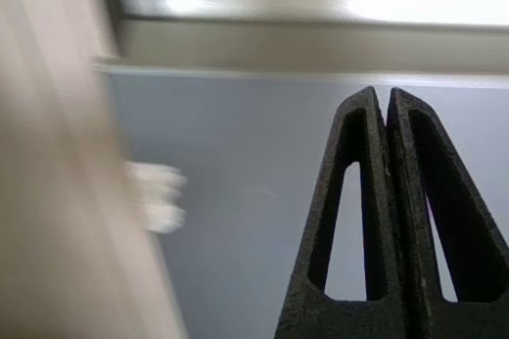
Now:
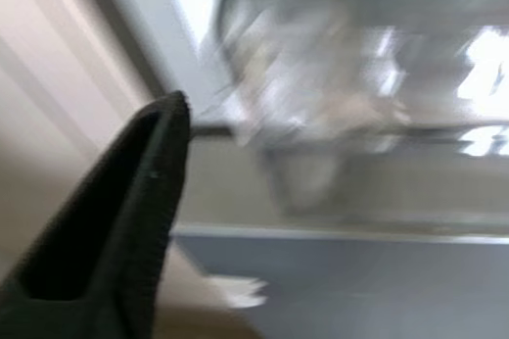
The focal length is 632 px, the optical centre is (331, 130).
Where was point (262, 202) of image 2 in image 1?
[193, 60]
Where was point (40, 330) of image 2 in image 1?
on the gripper
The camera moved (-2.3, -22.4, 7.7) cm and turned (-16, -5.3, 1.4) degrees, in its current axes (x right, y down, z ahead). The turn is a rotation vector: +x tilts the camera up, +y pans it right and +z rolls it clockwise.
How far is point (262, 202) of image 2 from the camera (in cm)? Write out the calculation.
Match in image 1: (193, 60)
Lens distortion: small
Without the rotation = (193, 60) rotated by (16, 5.3, -1.4) degrees = (242, -124)
Disparity in y = -124 − 202 = -326 px
Pixels from centre = -124 − 130 = -254 px
Depth = (focal length × move down − pixels from centre × move ahead) / disparity = (632 × (-22.4) − (-254) × 7.7) / (-326) = (-14156.8 − (-1955.8)) / (-326) = -12201 / (-326) = 37.4 cm
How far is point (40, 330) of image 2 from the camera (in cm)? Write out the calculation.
Match in image 1: it moves with the camera, so can't triangulate
Estimated depth ≈ 6.8 cm
